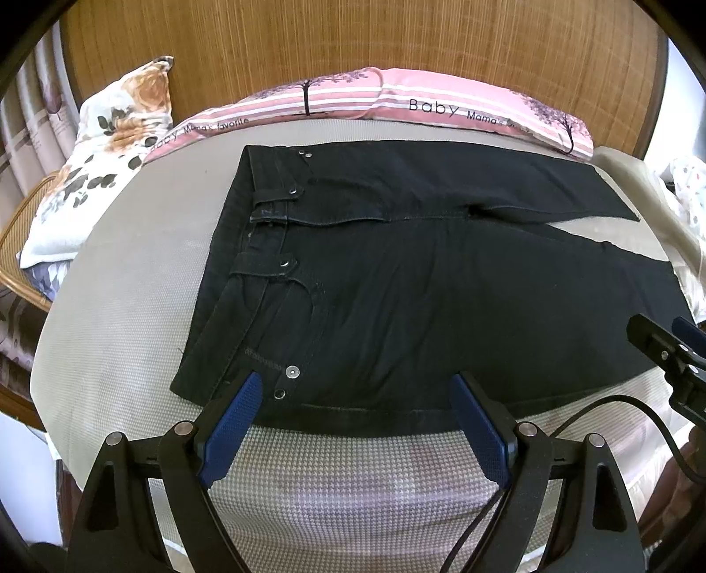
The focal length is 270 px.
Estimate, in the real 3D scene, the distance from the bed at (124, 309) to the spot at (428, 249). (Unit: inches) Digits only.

11.8

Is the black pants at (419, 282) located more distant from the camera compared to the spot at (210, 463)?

Yes

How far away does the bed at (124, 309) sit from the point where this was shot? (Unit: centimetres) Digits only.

19.5

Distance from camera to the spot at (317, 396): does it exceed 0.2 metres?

No

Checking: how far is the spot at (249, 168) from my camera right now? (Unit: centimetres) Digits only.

32.3

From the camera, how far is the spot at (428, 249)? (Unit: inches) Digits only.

9.4

